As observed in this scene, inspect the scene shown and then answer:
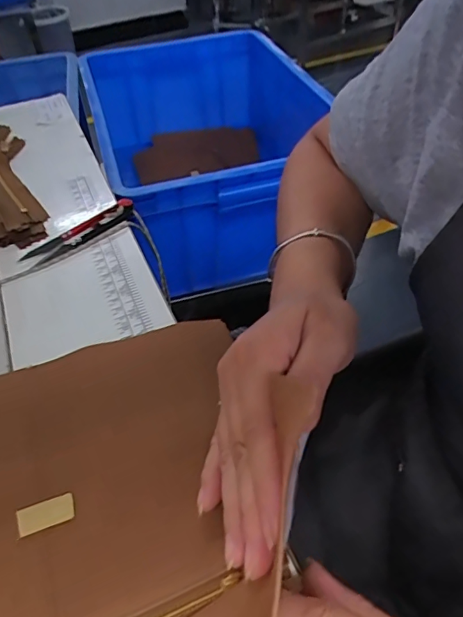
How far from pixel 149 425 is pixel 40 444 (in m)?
0.060

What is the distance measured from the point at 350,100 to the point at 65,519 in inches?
13.38

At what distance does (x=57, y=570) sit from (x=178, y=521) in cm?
5.9

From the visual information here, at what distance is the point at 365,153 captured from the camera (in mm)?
366

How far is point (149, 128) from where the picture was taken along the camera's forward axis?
1.020 m

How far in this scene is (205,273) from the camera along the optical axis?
71.5 cm

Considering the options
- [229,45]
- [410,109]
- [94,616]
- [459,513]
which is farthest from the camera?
[229,45]

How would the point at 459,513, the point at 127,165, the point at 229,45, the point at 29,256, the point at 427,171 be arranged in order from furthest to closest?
the point at 127,165 → the point at 229,45 → the point at 29,256 → the point at 459,513 → the point at 427,171

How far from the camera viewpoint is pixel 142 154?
1035mm

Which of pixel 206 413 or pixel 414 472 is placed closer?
pixel 206 413

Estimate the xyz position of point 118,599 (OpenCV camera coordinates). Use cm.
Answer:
(-5.1, 13.1, 21.9)

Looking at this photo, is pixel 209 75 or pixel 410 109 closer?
pixel 410 109

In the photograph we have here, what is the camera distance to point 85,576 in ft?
0.745

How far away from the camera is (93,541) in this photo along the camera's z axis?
238 millimetres

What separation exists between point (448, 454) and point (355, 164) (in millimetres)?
231

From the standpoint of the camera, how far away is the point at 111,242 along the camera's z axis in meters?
0.410

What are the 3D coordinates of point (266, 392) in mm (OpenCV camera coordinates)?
(16, 38, 222)

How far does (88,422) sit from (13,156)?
0.345 meters

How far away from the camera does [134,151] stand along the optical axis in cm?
101.8

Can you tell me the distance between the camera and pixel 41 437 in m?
0.276

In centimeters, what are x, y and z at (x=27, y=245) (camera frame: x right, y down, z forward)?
(-17.2, -5.3, 41.0)

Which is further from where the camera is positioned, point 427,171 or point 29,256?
point 29,256

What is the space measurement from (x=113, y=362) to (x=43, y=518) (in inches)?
4.11
